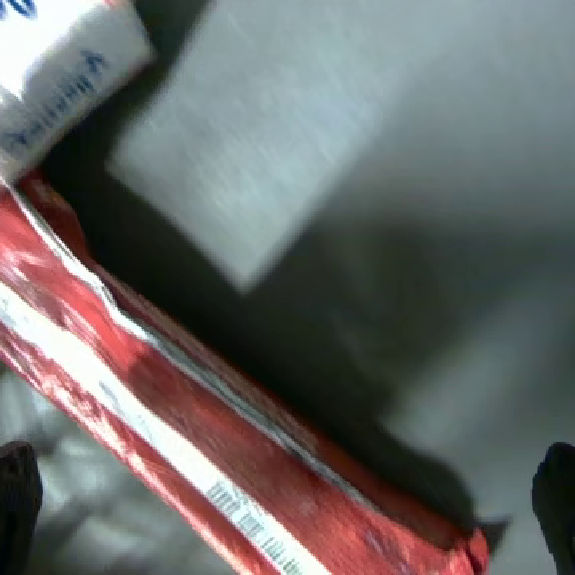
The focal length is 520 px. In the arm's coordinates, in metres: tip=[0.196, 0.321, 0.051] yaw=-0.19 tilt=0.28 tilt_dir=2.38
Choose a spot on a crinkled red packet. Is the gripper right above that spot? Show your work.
Crinkled red packet: at (289, 510)
Where the gripper would land: (301, 416)
Offset right in the image ≈ -0.001 m
Offset up in the image ≈ -0.021 m
Image right, in the arm's axes = (cos(yaw), sin(yaw)) = (cos(-0.19), sin(-0.19)) = (0.982, -0.189)
Image up, in the arm's axes = (-sin(yaw), cos(yaw)) = (0.189, 0.982)
Move = offset right * image right + offset up * image up = -0.001 * (0.982, -0.189) + (-0.021) * (0.189, 0.982) = (-0.005, -0.020) m
Goal = tip + move = (0.196, 0.321) + (-0.005, -0.020) = (0.191, 0.301) m
Distance to move = sqrt((-0.005)^2 + (-0.020)^2) = 0.021 m
Lined up (within 0.02 m)? 0.021 >= 0.02, so no
